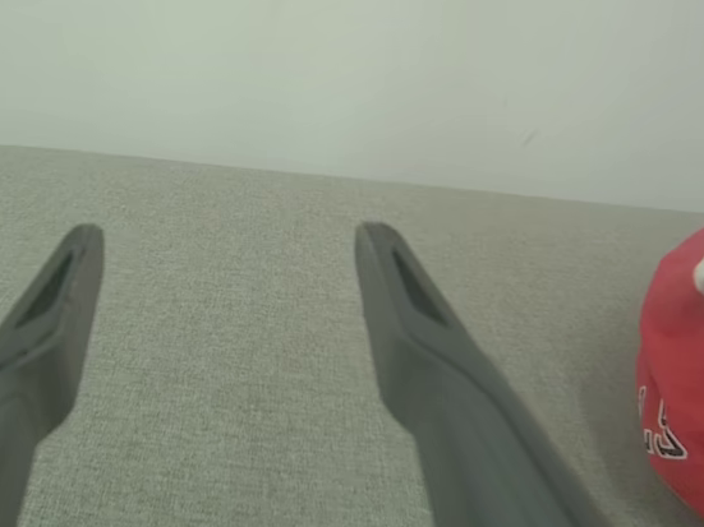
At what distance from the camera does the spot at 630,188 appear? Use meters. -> The depth is 0.709 meters.
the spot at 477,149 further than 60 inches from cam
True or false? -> false
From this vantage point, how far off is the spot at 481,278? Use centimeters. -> 37.5 centimeters or so.
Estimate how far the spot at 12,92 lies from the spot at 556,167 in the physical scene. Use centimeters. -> It's about 57.6 centimeters.
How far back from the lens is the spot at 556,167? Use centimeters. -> Looks like 69.0 centimeters.
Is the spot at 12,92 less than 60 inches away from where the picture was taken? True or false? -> true
